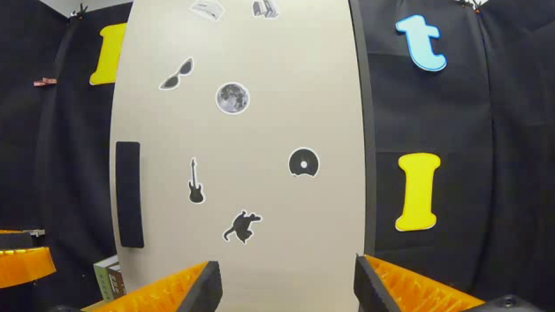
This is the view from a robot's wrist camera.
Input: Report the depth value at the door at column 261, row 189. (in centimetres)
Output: around 35.9 centimetres
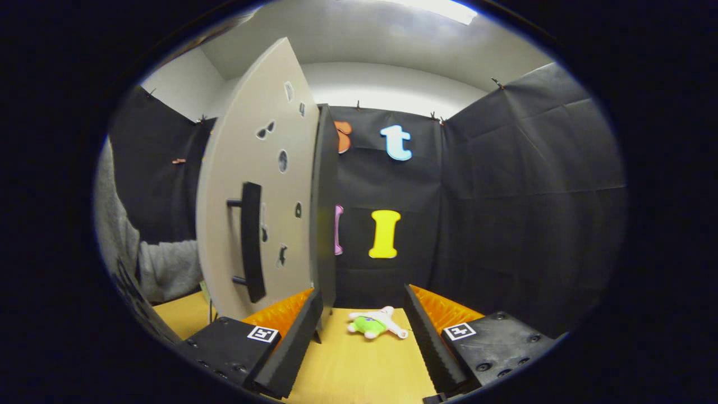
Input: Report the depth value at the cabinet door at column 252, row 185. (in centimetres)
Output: around 15.1 centimetres
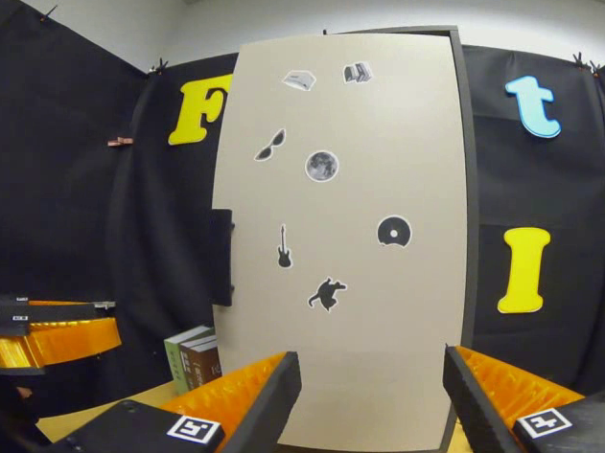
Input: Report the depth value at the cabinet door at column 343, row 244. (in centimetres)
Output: around 37.3 centimetres
